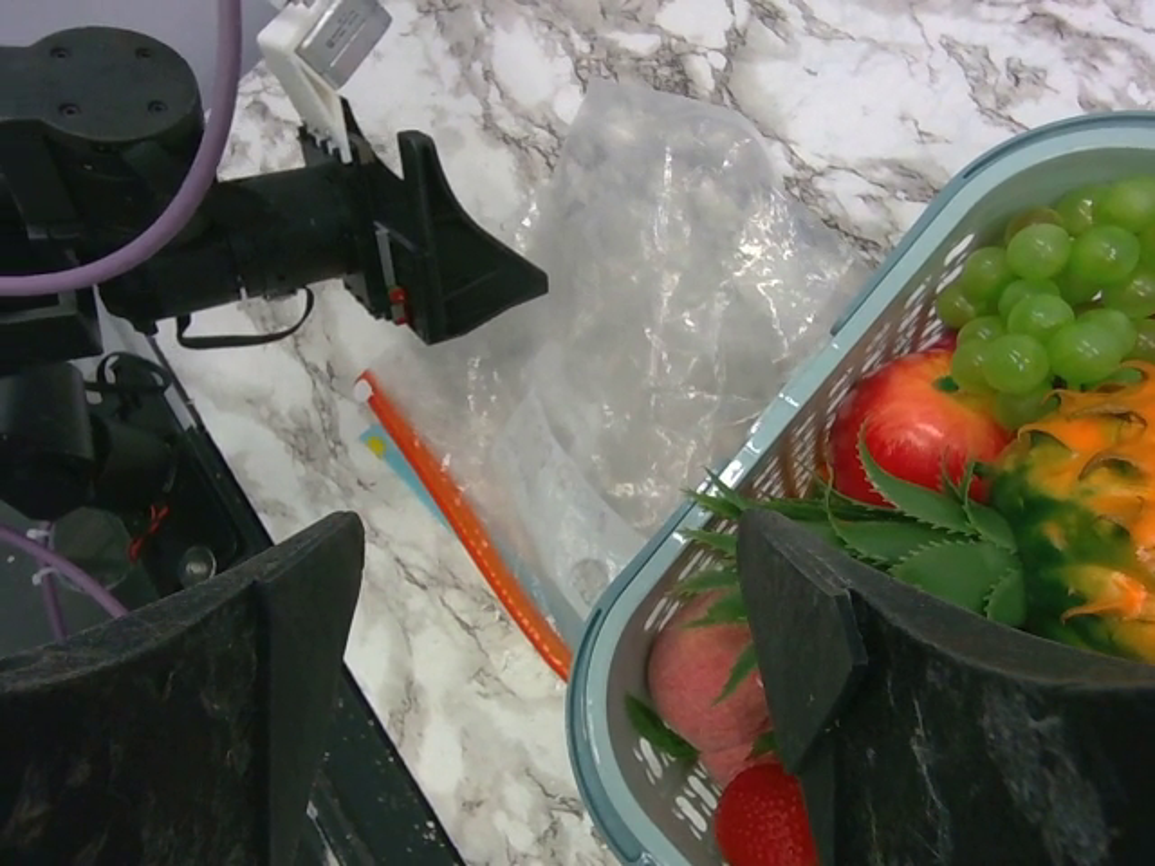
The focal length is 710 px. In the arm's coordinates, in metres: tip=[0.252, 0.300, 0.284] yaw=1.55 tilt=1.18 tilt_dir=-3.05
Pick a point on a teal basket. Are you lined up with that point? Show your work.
Teal basket: pixel (652, 810)
Going straight down, the gripper lands at: (635, 567)
Error right in the image ≈ 0.003 m
Error up in the image ≈ -0.076 m
Image right, in the arm's axes = (cos(yaw), sin(yaw)) = (cos(1.55), sin(1.55)) = (0.021, 1.000)
Image up, in the arm's axes = (-sin(yaw), cos(yaw)) = (-1.000, 0.021)
Move = error right × image right + error up × image up = 0.003 × (0.021, 1.000) + (-0.076) × (-1.000, 0.021) = (0.076, 0.001) m
Goal = tip + move = (0.252, 0.300) + (0.076, 0.001) = (0.328, 0.301) m
Distance to move = √(0.076² + 0.001²) = 0.076 m
Lined up (within 0.02 m)? 0.076 ≥ 0.02, so no
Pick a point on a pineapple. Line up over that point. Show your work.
Pineapple: pixel (1072, 491)
Going straight down, the gripper lands at: (635, 567)
Error right in the image ≈ 0.118 m
Error up in the image ≈ 0.009 m
Image right, in the arm's axes = (cos(yaw), sin(yaw)) = (cos(1.55), sin(1.55)) = (0.021, 1.000)
Image up, in the arm's axes = (-sin(yaw), cos(yaw)) = (-1.000, 0.021)
Move = error right × image right + error up × image up = 0.118 × (0.021, 1.000) + 0.009 × (-1.000, 0.021) = (-0.007, 0.118) m
Goal = tip + move = (0.252, 0.300) + (-0.007, 0.118) = (0.245, 0.418) m
Distance to move = √((-0.007)² + 0.118²) = 0.118 m
Already lined up (within 0.02 m)? 0.118 ≥ 0.02, so no
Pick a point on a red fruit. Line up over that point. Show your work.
Red fruit: pixel (915, 424)
Going straight down, the gripper lands at: (635, 567)
Error right in the image ≈ 0.098 m
Error up in the image ≈ 0.048 m
Image right, in the arm's axes = (cos(yaw), sin(yaw)) = (cos(1.55), sin(1.55)) = (0.021, 1.000)
Image up, in the arm's axes = (-sin(yaw), cos(yaw)) = (-1.000, 0.021)
Move = error right × image right + error up × image up = 0.098 × (0.021, 1.000) + 0.048 × (-1.000, 0.021) = (-0.046, 0.099) m
Goal = tip + move = (0.252, 0.300) + (-0.046, 0.099) = (0.206, 0.399) m
Distance to move = √((-0.046)² + 0.099²) = 0.109 m
Already lined up (within 0.02 m)? 0.109 ≥ 0.02, so no
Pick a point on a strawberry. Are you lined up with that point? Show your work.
Strawberry: pixel (760, 819)
Going straight down, the gripper lands at: (635, 567)
Error right in the image ≈ 0.036 m
Error up in the image ≈ -0.076 m
Image right, in the arm's axes = (cos(yaw), sin(yaw)) = (cos(1.55), sin(1.55)) = (0.021, 1.000)
Image up, in the arm's axes = (-sin(yaw), cos(yaw)) = (-1.000, 0.021)
Move = error right × image right + error up × image up = 0.036 × (0.021, 1.000) + (-0.076) × (-1.000, 0.021) = (0.077, 0.034) m
Goal = tip + move = (0.252, 0.300) + (0.077, 0.034) = (0.329, 0.334) m
Distance to move = √(0.077² + 0.034²) = 0.084 m
Lined up (within 0.02 m)? 0.084 ≥ 0.02, so no
